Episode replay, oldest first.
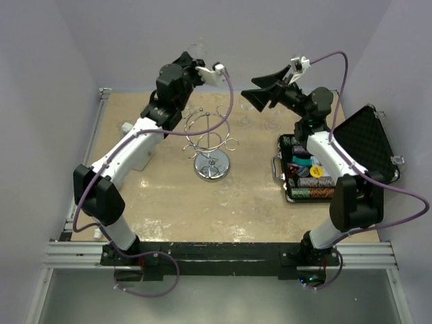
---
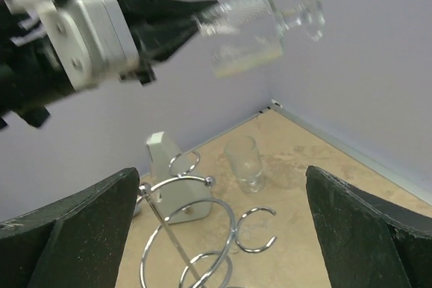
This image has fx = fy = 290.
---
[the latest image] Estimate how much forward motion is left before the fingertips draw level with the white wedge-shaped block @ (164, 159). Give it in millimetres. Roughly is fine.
243
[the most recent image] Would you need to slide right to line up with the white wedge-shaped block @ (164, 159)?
no
